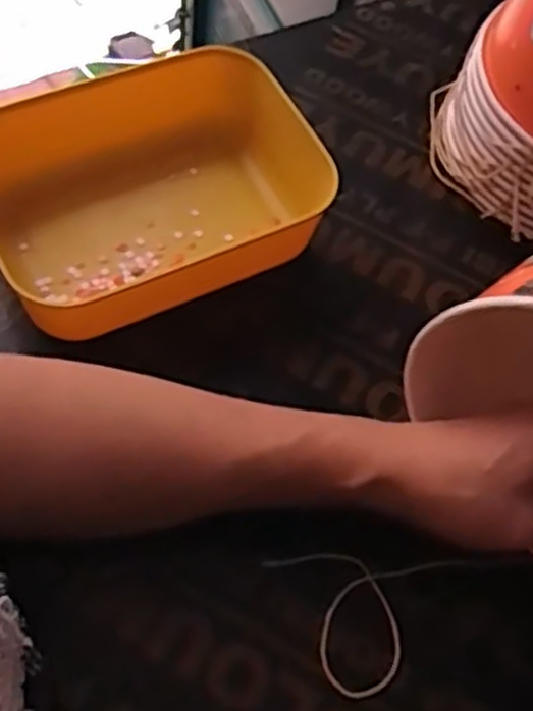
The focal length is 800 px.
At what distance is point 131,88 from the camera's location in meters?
0.471

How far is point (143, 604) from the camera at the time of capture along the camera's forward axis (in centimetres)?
38.0

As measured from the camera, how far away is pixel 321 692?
372 millimetres

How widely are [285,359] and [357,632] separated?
0.150 meters

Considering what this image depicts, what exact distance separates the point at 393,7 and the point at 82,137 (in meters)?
0.282

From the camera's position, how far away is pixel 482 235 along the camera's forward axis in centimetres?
50.9

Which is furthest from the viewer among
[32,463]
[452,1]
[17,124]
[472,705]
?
[452,1]

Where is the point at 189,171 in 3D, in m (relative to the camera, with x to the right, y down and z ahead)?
(-0.050, -0.117, 0.504)

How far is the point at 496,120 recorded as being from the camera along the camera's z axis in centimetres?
47.3

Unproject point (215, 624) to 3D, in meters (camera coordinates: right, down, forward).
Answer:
(-0.025, 0.127, 0.380)

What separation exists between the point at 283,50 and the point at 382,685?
0.426m

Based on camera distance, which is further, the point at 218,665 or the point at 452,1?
the point at 452,1

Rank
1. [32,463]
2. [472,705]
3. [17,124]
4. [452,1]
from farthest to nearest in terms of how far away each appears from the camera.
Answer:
[452,1] > [17,124] > [472,705] > [32,463]

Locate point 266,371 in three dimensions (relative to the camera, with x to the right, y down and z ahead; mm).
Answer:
(-1, 8, 450)

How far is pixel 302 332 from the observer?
465 millimetres

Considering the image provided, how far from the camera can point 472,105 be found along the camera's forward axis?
509mm

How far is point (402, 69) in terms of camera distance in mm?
574

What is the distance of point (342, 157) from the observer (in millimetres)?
525

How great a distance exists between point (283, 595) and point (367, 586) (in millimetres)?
42

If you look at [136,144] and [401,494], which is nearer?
[401,494]

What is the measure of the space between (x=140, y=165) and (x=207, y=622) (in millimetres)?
274

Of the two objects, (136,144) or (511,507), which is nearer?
(511,507)

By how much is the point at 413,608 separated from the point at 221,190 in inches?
10.60
